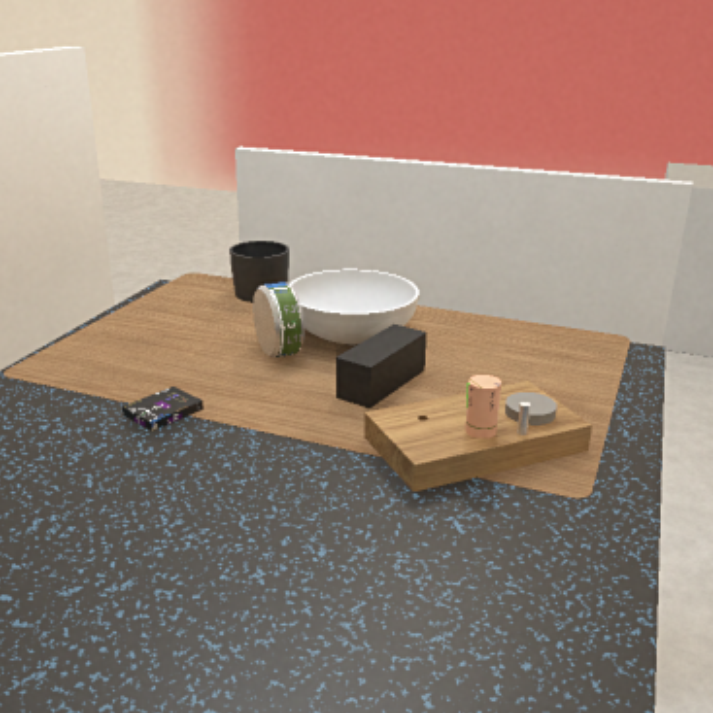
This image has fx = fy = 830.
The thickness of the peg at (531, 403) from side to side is 5 cm.
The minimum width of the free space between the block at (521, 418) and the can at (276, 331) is 18 cm.
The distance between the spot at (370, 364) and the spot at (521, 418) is 17 cm.
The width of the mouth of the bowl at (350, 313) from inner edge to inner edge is 16 cm.
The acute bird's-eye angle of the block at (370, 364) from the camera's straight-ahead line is 33 deg.
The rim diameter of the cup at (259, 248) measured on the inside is 8 cm.
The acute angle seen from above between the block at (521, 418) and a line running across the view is 24 deg.
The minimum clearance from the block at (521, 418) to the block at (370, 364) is 5 cm.
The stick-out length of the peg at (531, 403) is 1 cm.
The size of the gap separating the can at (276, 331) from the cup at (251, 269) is 13 cm.
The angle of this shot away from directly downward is 66 deg.
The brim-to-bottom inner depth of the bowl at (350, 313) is 6 cm.
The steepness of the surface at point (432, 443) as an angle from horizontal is 0 deg.
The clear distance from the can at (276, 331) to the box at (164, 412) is 12 cm.
